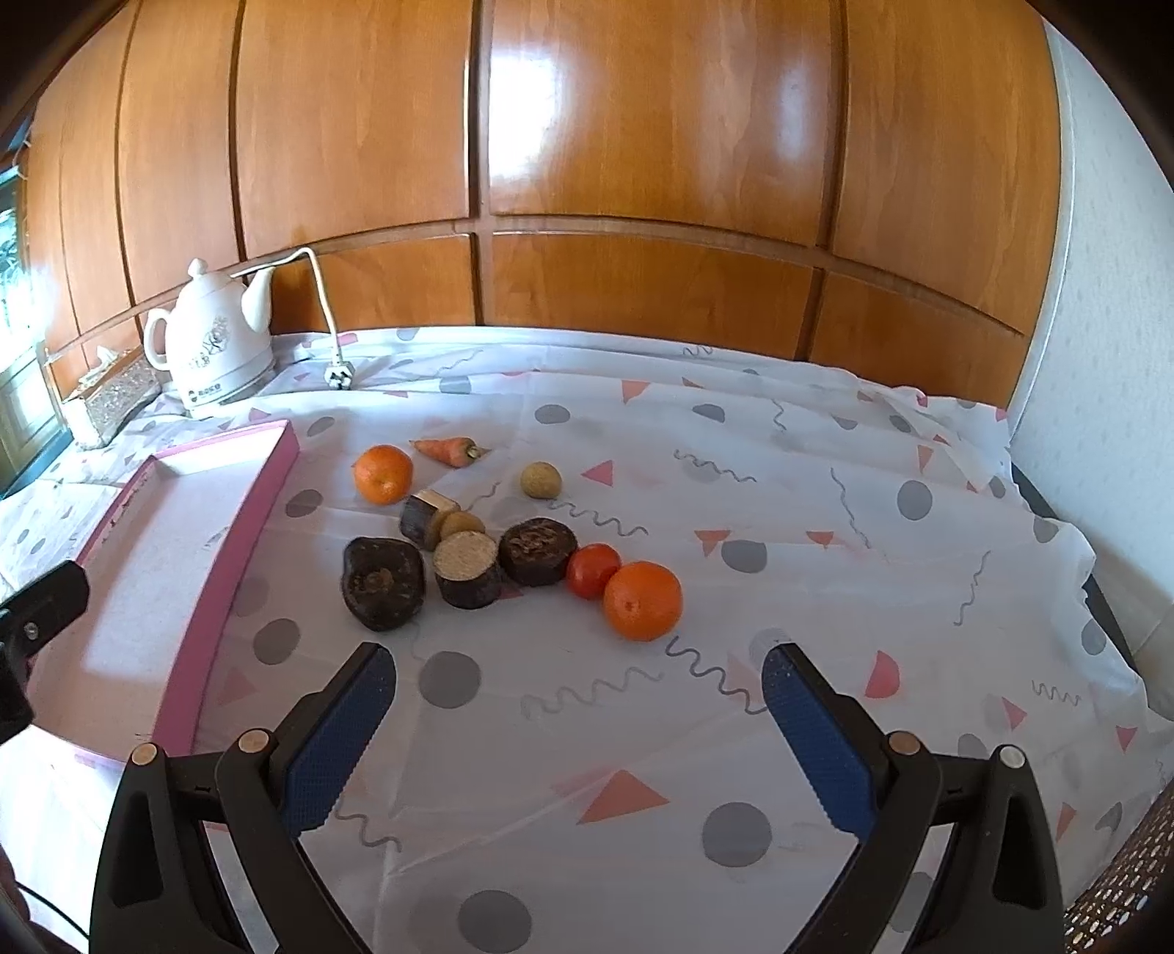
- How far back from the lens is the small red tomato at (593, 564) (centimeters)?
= 23.1
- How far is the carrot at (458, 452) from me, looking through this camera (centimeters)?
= 31.8
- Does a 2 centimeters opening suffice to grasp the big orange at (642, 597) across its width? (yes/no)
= no
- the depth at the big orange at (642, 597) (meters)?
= 0.206
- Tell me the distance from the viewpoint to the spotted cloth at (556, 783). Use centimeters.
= 16.0
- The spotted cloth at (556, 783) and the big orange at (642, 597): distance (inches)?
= 3.6
